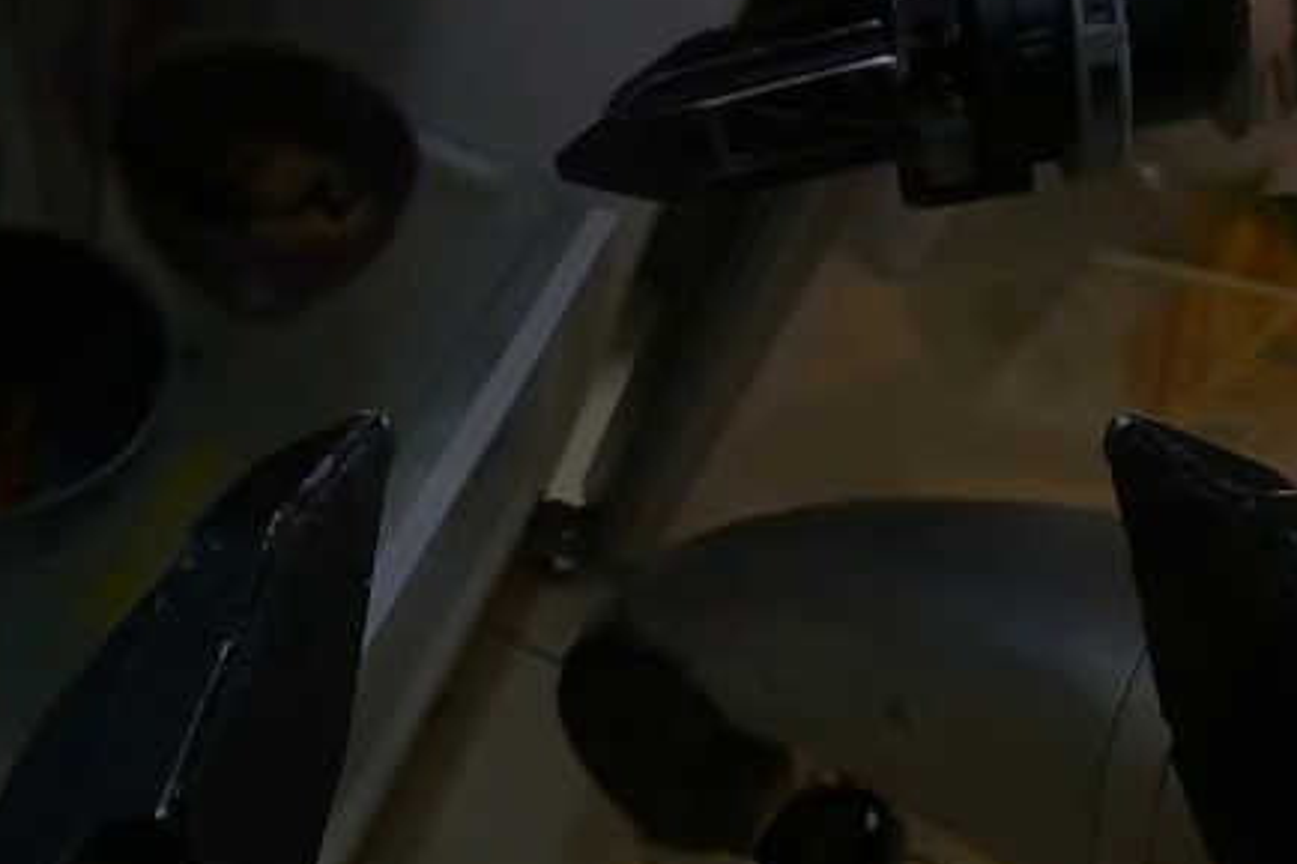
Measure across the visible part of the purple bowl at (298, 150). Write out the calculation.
True size: about 9.6 cm
Edges: (148, 234), (390, 99)
Size in pixels = sqrt((390 - 148)^2 + (234 - 99)^2) = 277 px
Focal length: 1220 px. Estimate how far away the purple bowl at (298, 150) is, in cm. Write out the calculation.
Depth = focal length * true size / size in pixels = 1220 * 9.6 / 277 = 42.3 cm
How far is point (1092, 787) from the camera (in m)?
0.293
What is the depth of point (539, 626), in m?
0.843
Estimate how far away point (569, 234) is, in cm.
56.4
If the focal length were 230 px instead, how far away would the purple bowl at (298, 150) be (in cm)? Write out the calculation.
Depth = focal length * true size / size in pixels = 230 * 9.6 / 277 = 8.0 cm
